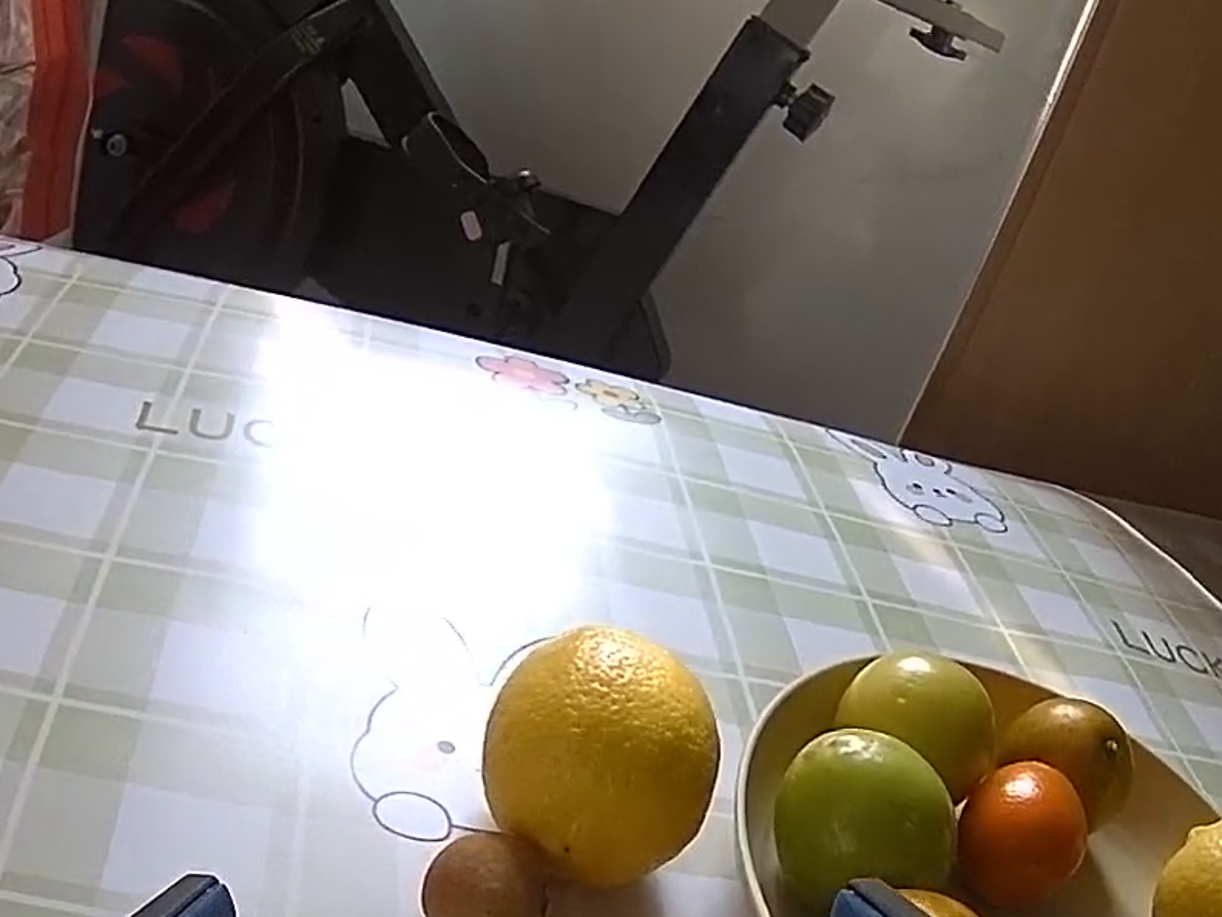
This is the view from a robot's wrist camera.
Suppose the exercise bike seen at (229, 161) doesn't move. Would the lemon seen at (597, 740) have to travel farther from the camera or closer to the camera to reach it?
1) farther
2) closer
Answer: 1) farther
In comparison with the lemon seen at (597, 740), is the tan plate seen at (1103, 914) positioned left or right in the photo?
1) left
2) right
Answer: 2) right
Please state how far the exercise bike seen at (229, 161) has to travel left/right, up/down and forward/back, in directions relative to the camera, to get to the tan plate seen at (1103, 914).
1) left: 48 cm, then up: 57 cm, then back: 82 cm
2) left: 48 cm, then down: 57 cm, then back: 82 cm
3) right: 48 cm, then down: 57 cm, then back: 82 cm
4) right: 48 cm, then up: 57 cm, then back: 82 cm
Answer: 3) right: 48 cm, then down: 57 cm, then back: 82 cm
Is a gripper opening of 4 cm too small to fit around the lemon seen at (597, 740)?
1) No
2) Yes
Answer: 2) Yes
